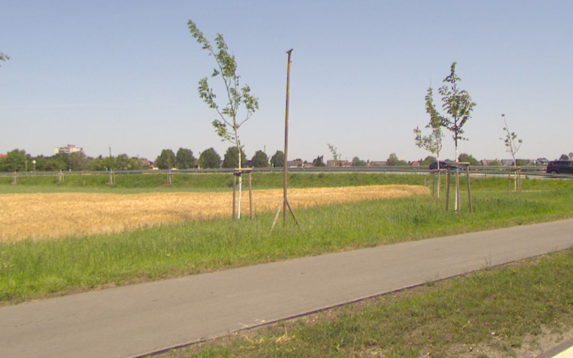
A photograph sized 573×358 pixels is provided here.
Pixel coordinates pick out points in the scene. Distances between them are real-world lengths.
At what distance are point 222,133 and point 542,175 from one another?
46.6 m

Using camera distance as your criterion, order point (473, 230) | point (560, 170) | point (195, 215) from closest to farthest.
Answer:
point (473, 230) → point (195, 215) → point (560, 170)

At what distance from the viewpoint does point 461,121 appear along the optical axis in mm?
18432

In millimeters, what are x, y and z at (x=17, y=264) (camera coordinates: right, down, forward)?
(-4404, 1348, 9087)

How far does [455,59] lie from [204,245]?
1158 centimetres

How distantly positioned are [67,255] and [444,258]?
663 cm

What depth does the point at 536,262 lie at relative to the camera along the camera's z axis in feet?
31.1

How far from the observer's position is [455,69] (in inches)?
744

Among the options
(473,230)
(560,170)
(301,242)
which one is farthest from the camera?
(560,170)

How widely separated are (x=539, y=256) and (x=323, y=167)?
59560 millimetres

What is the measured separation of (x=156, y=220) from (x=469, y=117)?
35.4 ft

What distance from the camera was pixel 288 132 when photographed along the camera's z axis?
14.3 m

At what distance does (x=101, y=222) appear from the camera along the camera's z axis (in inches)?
686

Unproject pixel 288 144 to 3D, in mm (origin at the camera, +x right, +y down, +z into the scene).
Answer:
(38, -842, 14248)

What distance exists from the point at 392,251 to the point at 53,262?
6294mm

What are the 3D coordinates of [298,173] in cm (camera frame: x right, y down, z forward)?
(157, -73, 7079)

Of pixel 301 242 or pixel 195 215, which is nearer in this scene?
pixel 301 242

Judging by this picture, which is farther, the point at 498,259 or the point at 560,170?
the point at 560,170

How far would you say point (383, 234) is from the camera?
1313 cm

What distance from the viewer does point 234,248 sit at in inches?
447

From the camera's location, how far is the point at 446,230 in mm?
14384

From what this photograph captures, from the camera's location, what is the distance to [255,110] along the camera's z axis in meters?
19.2
